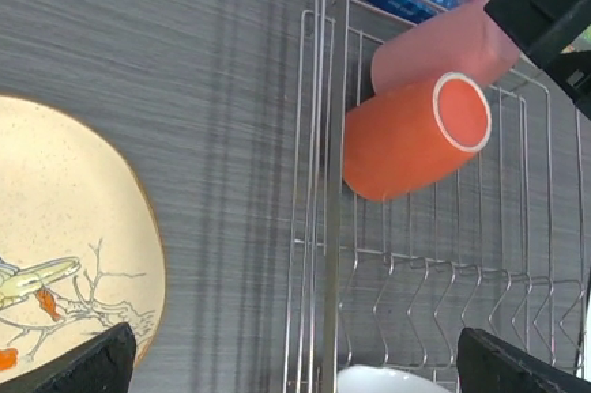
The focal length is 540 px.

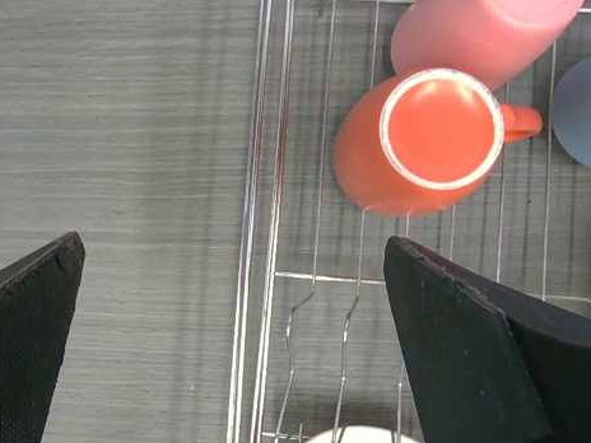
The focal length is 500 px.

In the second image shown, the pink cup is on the right.
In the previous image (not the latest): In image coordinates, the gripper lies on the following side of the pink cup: left.
